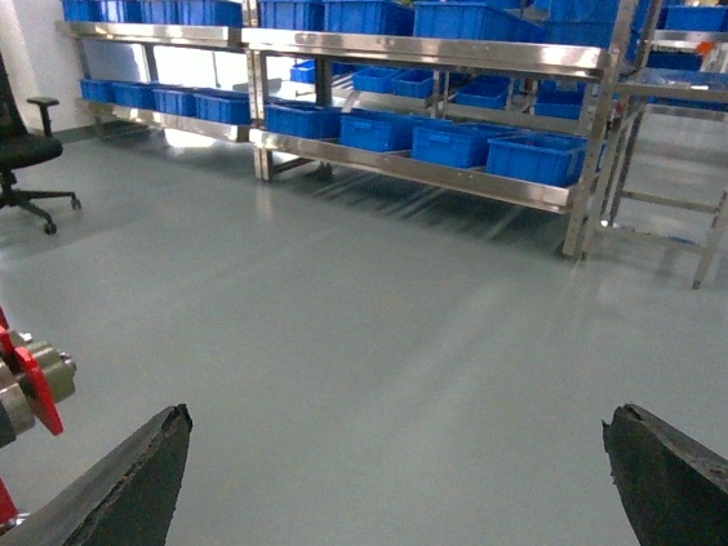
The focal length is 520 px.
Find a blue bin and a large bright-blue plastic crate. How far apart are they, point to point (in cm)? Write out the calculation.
Blue bin: at (280, 14), depth ≈ 281.5 cm
Large bright-blue plastic crate: at (536, 156), depth ≈ 226.5 cm
Gap across the image ≈ 151.0 cm
Depth gap = 281.5 − 226.5 = 55.0 cm
Total distance = √(gap across the image² + depth gap²) = √(151.0² + 55.0²) = 160.7 cm
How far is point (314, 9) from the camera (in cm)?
271.1
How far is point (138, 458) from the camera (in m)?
0.081
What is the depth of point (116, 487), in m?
0.075
